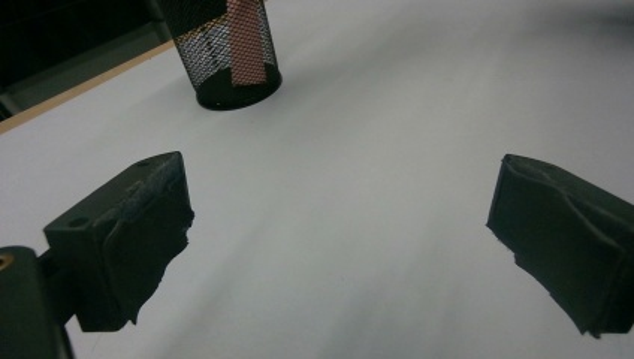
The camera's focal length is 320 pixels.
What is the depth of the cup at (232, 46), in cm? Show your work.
True size ≈ 7.8 cm
Opposite edges: (181, 58), (271, 38)
Size in the image = sqrt((271 - 181)^2 + (58 - 38)^2) = 92 px
Distance from the camera = focal length * true size / size in the image = 320 * 7.8 / 92 = 27.1 cm
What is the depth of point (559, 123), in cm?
20.7
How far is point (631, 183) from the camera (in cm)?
16.4
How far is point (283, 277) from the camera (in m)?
0.155
